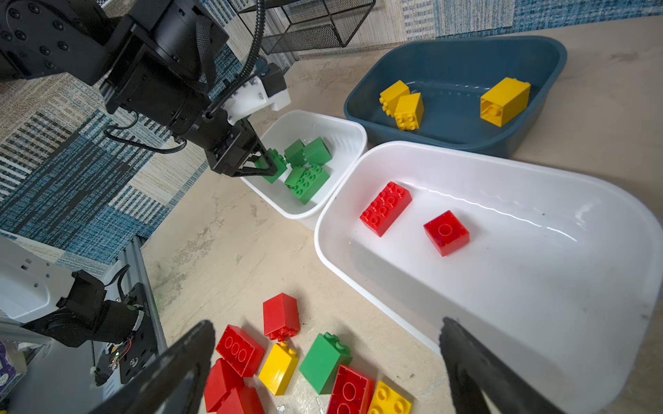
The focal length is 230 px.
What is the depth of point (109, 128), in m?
0.578
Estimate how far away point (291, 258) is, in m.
0.360
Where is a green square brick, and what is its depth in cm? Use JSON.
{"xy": [328, 354], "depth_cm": 23.5}
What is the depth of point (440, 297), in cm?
23.7
